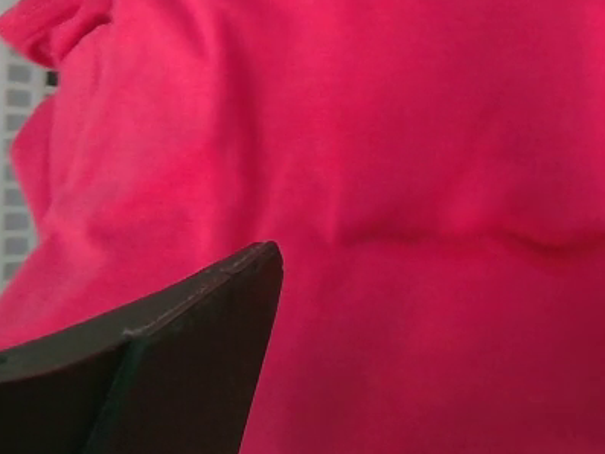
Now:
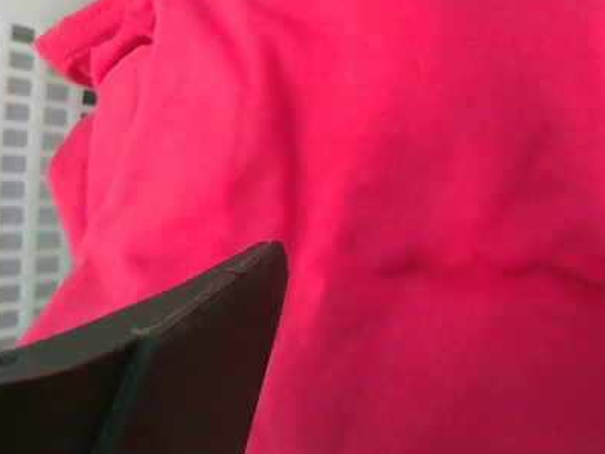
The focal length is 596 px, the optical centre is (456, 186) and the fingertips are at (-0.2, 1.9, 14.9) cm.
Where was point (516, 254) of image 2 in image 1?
[470, 221]
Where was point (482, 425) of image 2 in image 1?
[437, 380]
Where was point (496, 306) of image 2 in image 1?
[452, 271]
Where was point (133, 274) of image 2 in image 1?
[96, 250]
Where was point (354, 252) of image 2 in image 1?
[313, 222]
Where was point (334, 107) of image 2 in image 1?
[292, 81]
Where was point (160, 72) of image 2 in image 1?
[120, 51]
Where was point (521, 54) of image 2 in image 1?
[474, 29]
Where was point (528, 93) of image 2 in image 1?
[479, 66]
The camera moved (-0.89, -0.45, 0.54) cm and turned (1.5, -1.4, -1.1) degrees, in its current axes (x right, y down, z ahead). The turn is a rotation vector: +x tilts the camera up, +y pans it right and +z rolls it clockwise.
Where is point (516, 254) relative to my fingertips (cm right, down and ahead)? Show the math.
Match in image 1: (470, 221)
Lens distortion: small
With the camera's turn undone = (470, 221) rotated by (-1.5, 1.4, 1.1) degrees = (484, 237)
Parallax in x = 484 - 516 = -32 px
Pixels from centre = 484 - 456 = 28 px
Depth = (focal length * move right - pixels from centre * move ahead) / parallax = (596 * (-0.89) - 28 * 0.54) / (-32) = (-530.44 - 15.12) / (-32) = -545.56 / (-32) = 17.0 cm
Right of the camera = (x - centre x) * depth / focal length = (516 - 456) * 17.0 / 596 = 1.7 cm
Down from the camera = (y - centre y) * depth / focal length = (254 - 186) * 17.0 / 596 = 1.9 cm
Offset = (right, down, depth) - fingertips = (1.7, 1.9, 17.0) - (-0.2, 1.9, 14.9) = (1.9, 0.0, 2.1) cm
Between the fingers? maybe
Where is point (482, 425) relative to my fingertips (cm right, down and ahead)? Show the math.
Match in image 1: (437, 380)
Lens distortion: small
With the camera's turn undone = (437, 380) rotated by (-1.5, 1.4, 1.1) degrees = (448, 397)
Parallax in x = 448 - 482 = -34 px
Pixels from centre = 448 - 456 = -8 px
Depth = (focal length * move right - pixels from centre * move ahead) / parallax = (596 * (-0.89) - (-8) * 0.54) / (-34) = (-530.44 - (-4.32)) / (-34) = -526.12 / (-34) = 15.5 cm
Right of the camera = (x - centre x) * depth / focal length = (482 - 456) * 15.5 / 596 = 0.7 cm
Down from the camera = (y - centre y) * depth / focal length = (425 - 186) * 15.5 / 596 = 6.2 cm
Offset = (right, down, depth) - fingertips = (0.7, 6.2, 15.5) - (-0.2, 1.9, 14.9) = (0.9, 4.3, 0.6) cm
Between the fingers? no
